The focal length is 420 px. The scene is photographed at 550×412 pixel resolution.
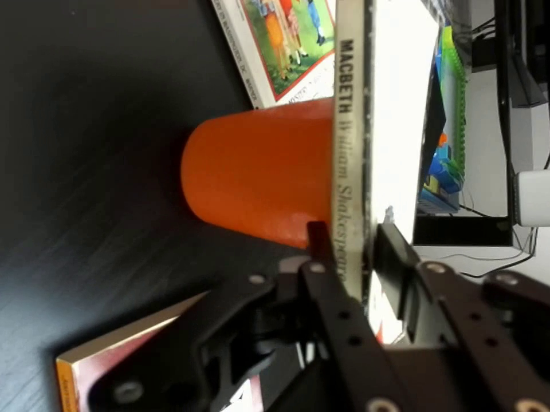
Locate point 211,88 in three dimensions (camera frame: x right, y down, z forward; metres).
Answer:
(-0.037, -0.069, 0.245)

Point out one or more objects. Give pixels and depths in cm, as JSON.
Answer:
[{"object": "orange cup", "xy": [259, 172], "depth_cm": 18.0}, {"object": "book", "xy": [352, 115], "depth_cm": 13.1}]

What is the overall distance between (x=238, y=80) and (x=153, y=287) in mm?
137

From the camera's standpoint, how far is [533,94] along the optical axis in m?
0.991

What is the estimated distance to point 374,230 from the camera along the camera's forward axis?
148 millimetres

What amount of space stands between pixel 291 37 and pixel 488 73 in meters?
1.036

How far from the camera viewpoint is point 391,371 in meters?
0.077

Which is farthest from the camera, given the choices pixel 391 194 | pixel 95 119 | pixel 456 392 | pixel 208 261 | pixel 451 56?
pixel 451 56

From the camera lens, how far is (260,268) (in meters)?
0.278

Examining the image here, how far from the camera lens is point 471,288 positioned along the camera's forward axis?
11.6cm

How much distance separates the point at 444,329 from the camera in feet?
0.318

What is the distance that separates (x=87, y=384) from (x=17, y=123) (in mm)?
105

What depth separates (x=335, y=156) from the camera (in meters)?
0.137

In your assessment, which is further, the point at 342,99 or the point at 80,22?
the point at 80,22

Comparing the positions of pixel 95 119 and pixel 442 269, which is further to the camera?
pixel 95 119

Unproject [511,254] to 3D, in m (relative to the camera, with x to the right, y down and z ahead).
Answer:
(0.533, 0.110, 0.948)

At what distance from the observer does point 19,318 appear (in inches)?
6.19

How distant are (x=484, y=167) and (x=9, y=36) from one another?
1113mm
